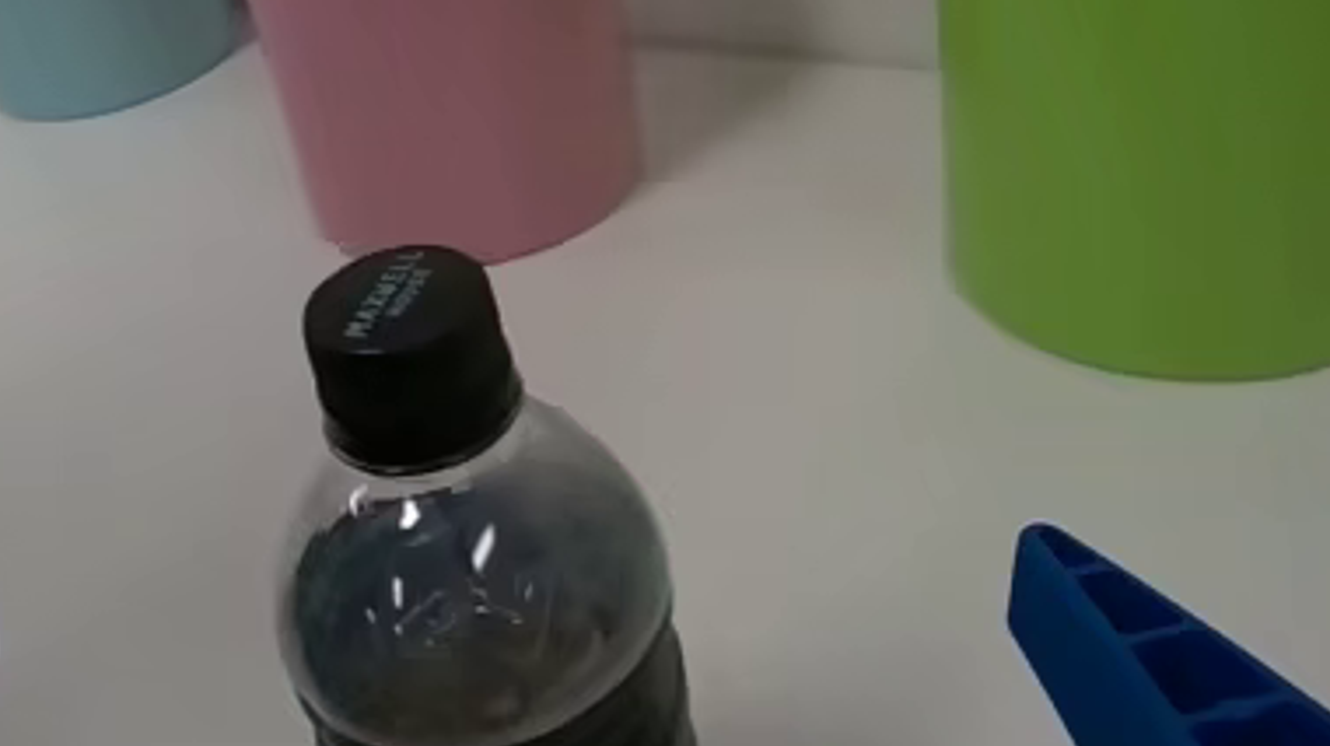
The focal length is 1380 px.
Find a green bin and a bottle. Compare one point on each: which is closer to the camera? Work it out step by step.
Green bin: pixel (1149, 1), depth ~ 37.8 cm
Bottle: pixel (491, 702), depth ~ 21.2 cm
Depths: 21.2 < 37.8
Answer: bottle
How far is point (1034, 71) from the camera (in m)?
0.41
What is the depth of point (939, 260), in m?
0.51
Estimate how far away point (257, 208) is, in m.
0.64
